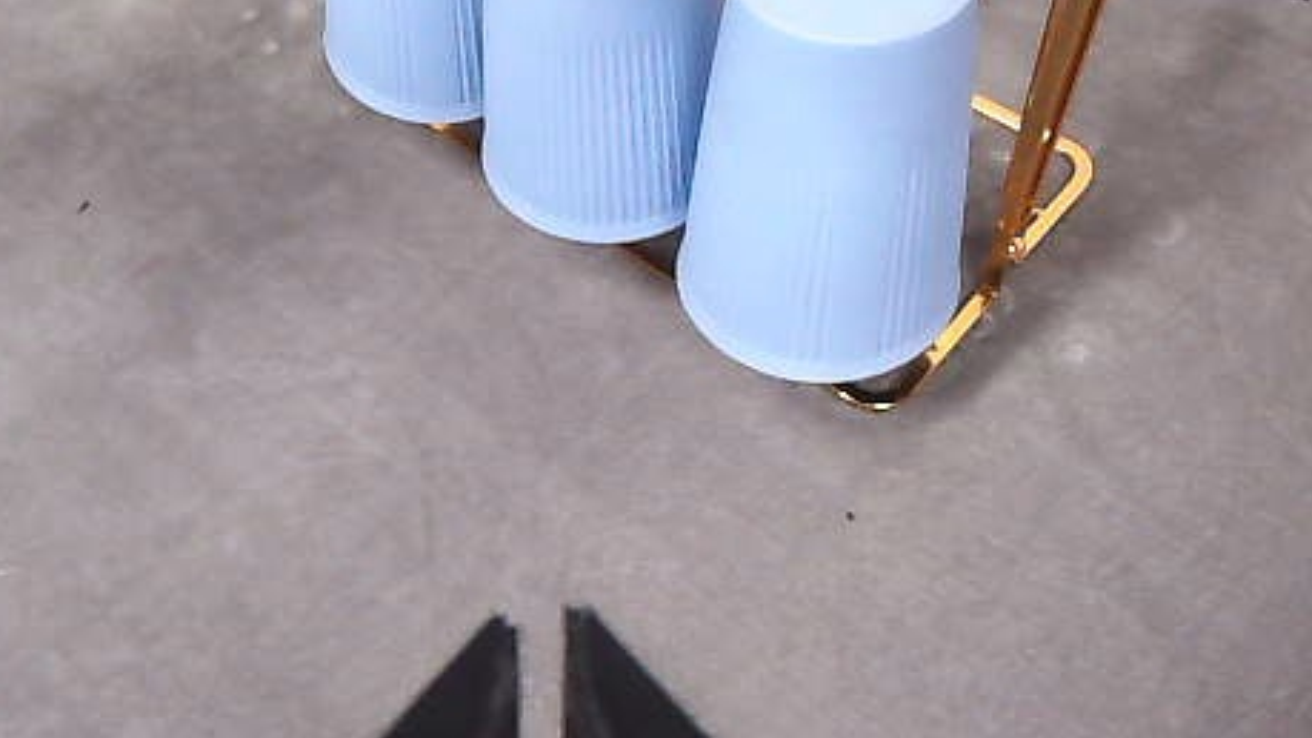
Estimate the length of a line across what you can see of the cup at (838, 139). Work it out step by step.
Real span ≈ 6.3 cm
Opposite edges: (705, 130), (967, 149)
Apparent span = √((967 − 705)² + (149 − 130)²) = 263 px
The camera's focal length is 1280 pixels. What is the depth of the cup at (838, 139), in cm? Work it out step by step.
Distance = focal length × real span / apparent span = 1280 × 6.3 / 263 = 30.7 cm
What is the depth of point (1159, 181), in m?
0.435
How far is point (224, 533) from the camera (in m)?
0.404
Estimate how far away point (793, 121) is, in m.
0.299
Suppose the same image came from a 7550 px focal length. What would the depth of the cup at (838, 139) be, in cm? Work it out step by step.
Distance = focal length × real span / apparent span = 7550 × 6.3 / 263 = 180.9 cm
